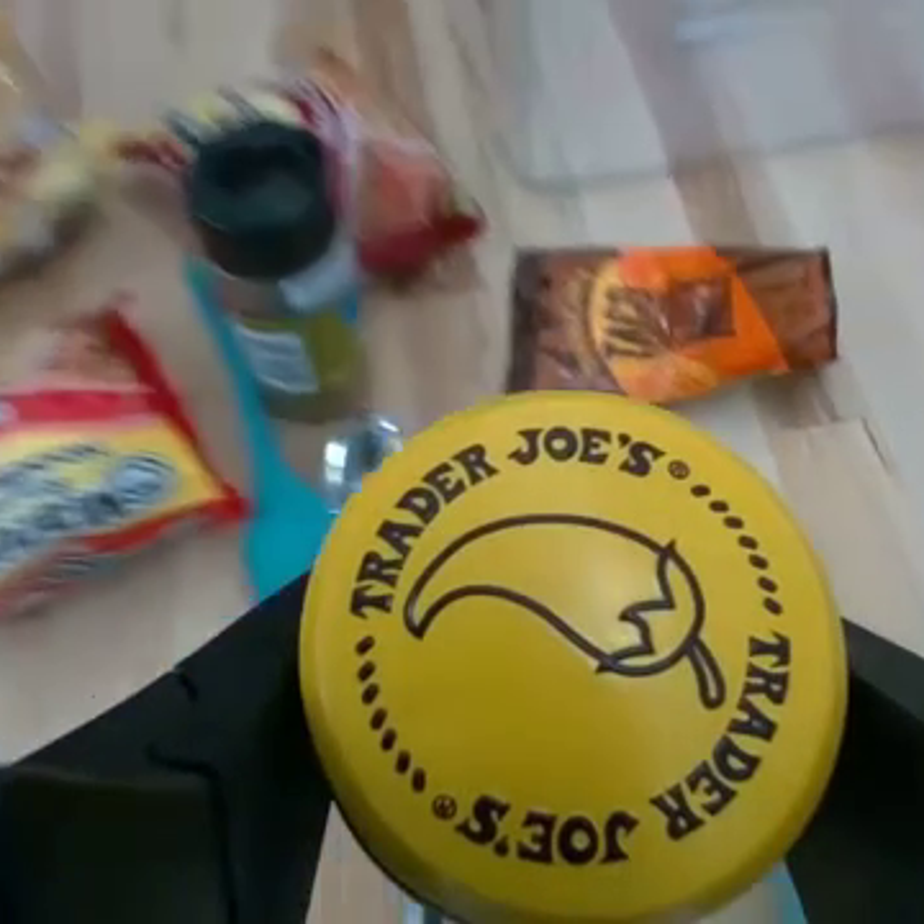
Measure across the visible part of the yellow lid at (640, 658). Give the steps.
Real span ≈ 4.9 cm
Edge pixels: (299, 658), (848, 658)
Span in the image = 848 - 299 = 549 px
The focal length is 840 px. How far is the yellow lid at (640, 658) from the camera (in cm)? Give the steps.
Distance = focal length × real span / span in the image = 840 × 4.9 / 549 = 7.5 cm
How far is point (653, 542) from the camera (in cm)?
7.6
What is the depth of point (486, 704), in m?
0.071
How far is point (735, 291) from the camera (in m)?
0.315
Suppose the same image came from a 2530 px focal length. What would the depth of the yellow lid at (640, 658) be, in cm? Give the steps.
Distance = focal length × real span / span in the image = 2530 × 4.9 / 549 = 22.6 cm
